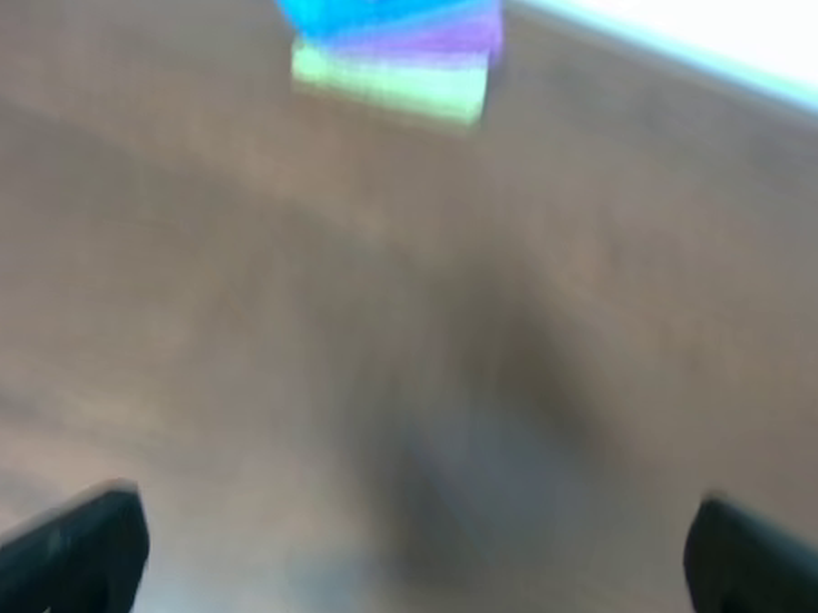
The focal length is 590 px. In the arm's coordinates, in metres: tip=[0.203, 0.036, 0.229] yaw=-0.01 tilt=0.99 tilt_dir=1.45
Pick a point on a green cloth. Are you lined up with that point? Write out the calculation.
Green cloth: at (427, 91)
Going straight down, the gripper lands at: (333, 611)
Error right in the image ≈ 0.045 m
Error up in the image ≈ 0.370 m
Image right, in the arm's axes = (cos(yaw), sin(yaw)) = (cos(-0.01), sin(-0.01)) = (1.000, -0.010)
Image up, in the arm's axes = (-sin(yaw), cos(yaw)) = (0.010, 1.000)
Move = error right × image right + error up × image up = 0.045 × (1.000, -0.010) + 0.370 × (0.010, 1.000) = (0.049, 0.370) m
New position = tip + move = (0.203, 0.036) + (0.049, 0.370) = (0.252, 0.406) m
Length of the move = √(0.049² + 0.370²) = 0.373 m
Lined up (within 0.02 m)? 0.373 ≥ 0.02, so no
